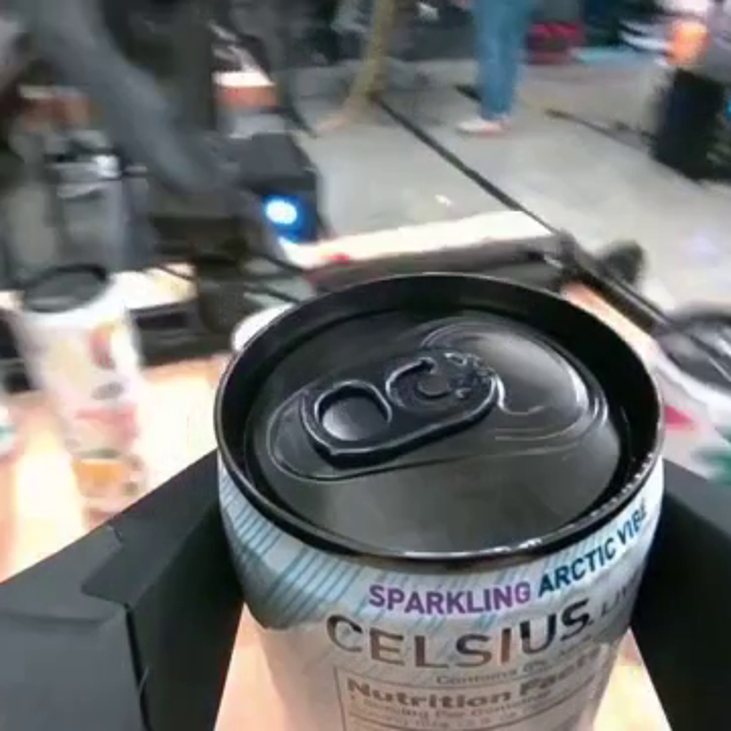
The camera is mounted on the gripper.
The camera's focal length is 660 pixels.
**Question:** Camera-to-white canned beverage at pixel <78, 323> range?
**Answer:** 0.354 metres, roughly.

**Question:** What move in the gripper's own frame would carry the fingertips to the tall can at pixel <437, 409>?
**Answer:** Head 0.003 metres to the left, 0.022 metres up and 0.022 metres back.

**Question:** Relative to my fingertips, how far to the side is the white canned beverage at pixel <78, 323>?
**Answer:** It's 0.173 metres to the left.

